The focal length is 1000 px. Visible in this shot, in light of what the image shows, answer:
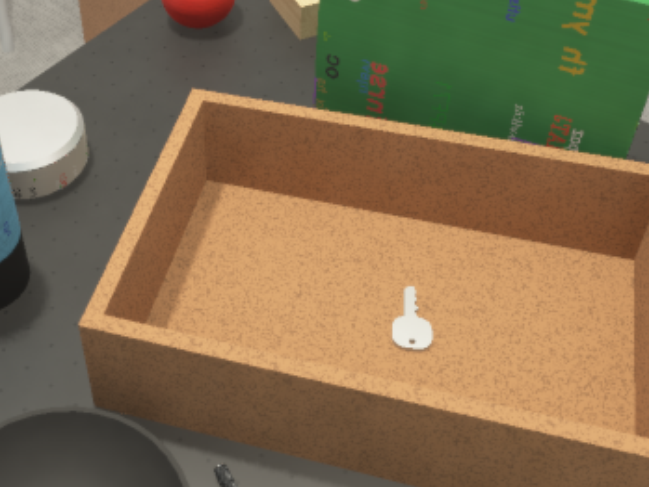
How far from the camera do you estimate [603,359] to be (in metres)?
0.604

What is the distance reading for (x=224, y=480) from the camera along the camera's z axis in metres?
0.526

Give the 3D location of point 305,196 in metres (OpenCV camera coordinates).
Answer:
(-0.013, -0.032, 0.677)

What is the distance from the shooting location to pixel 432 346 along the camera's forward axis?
1.977ft

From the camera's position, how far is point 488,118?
642 millimetres

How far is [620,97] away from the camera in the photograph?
1.948 ft

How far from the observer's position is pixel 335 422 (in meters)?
0.518

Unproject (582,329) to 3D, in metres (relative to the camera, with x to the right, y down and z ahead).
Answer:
(0.150, 0.050, 0.618)

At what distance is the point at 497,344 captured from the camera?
606mm

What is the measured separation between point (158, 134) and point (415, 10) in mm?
217

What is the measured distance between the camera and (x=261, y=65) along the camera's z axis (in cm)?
77.9

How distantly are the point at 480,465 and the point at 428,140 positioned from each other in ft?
0.662

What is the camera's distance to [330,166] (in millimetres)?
652

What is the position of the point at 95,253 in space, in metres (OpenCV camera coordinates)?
(-0.149, 0.007, 0.639)
